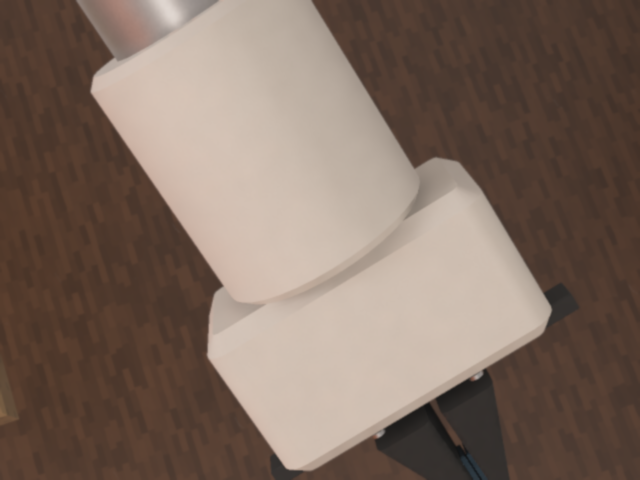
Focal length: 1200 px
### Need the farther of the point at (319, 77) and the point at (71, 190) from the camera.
The point at (71, 190).

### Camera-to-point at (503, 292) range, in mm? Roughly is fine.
343 millimeters.

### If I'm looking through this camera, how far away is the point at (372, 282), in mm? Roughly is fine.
340 millimeters.

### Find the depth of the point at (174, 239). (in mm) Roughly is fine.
1495 millimeters.

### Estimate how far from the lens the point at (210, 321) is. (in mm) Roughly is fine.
372 millimeters.

